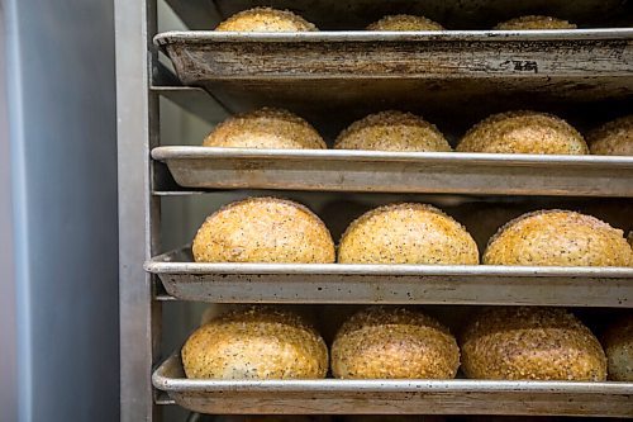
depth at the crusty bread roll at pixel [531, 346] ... 71 cm
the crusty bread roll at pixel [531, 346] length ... 11 cm
